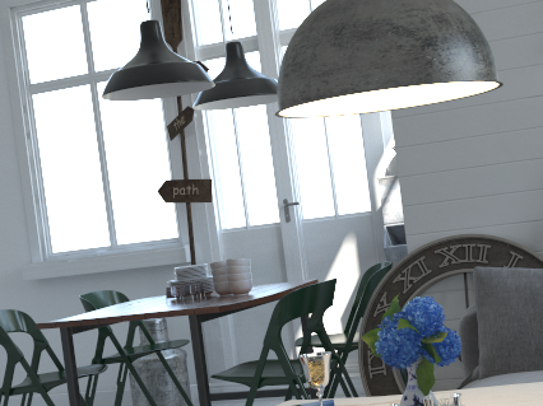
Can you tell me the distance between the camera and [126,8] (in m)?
8.97

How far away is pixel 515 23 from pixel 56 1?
4752mm

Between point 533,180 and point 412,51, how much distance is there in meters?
2.89

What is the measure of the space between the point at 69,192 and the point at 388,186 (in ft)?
9.77

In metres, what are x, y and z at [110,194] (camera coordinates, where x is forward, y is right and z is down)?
(9.08, -1.29, -0.07)

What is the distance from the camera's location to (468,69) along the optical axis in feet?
9.07

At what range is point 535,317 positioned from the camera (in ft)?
15.8

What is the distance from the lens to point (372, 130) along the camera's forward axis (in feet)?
26.8

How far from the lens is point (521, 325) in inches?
190

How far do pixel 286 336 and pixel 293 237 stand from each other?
0.77m

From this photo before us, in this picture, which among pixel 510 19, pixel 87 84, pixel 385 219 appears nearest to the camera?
pixel 510 19

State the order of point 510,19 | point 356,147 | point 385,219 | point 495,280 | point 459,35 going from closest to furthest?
point 459,35 → point 495,280 → point 510,19 → point 385,219 → point 356,147

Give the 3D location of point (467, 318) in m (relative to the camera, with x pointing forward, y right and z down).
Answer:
(5.07, 0.88, 0.52)

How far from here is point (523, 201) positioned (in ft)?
17.9

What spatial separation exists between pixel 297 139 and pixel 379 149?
67 centimetres

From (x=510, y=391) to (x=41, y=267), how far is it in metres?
6.25

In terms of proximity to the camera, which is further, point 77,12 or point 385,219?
point 77,12

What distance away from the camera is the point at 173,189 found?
8.55 m

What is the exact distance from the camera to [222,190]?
28.6ft

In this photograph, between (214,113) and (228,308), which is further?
(214,113)

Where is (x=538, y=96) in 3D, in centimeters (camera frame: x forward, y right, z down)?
(543, 128, -51)

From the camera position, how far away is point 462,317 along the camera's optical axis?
16.8ft
